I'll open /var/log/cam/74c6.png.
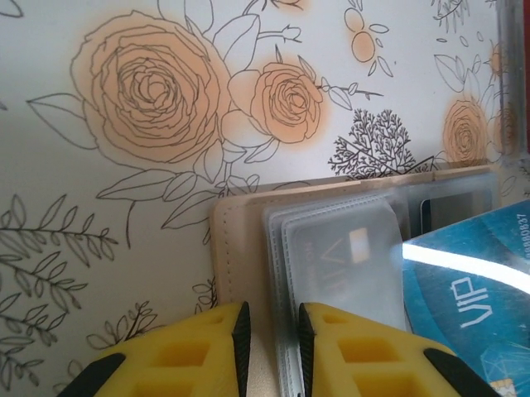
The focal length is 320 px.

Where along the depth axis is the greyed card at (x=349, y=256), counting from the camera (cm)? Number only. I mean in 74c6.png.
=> 10.5
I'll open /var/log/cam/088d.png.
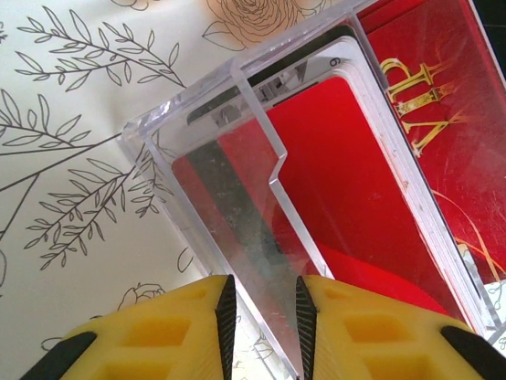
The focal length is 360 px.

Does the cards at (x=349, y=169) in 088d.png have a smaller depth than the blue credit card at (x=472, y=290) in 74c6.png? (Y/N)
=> Y
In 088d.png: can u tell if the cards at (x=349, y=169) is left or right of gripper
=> right
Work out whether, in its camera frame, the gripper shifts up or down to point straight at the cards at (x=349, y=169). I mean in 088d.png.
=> up
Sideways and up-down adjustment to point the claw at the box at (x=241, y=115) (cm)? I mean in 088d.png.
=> 0.7 to the left; 4.4 up
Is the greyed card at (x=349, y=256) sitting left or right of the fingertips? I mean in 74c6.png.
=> right
